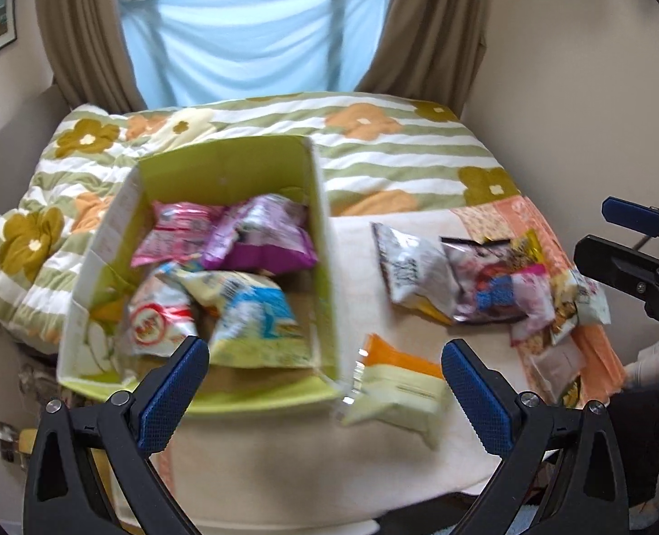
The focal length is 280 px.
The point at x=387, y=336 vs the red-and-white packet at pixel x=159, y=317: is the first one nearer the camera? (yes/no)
No

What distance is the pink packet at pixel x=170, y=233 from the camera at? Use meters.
I'd estimate 0.30 m.

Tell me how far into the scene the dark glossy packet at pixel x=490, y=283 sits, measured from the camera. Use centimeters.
Roughly 30 cm from the viewpoint.

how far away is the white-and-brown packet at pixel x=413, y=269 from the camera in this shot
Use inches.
About 11 in from the camera.

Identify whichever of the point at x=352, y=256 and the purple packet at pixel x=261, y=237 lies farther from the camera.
The point at x=352, y=256.

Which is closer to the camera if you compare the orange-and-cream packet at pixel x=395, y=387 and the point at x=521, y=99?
the orange-and-cream packet at pixel x=395, y=387

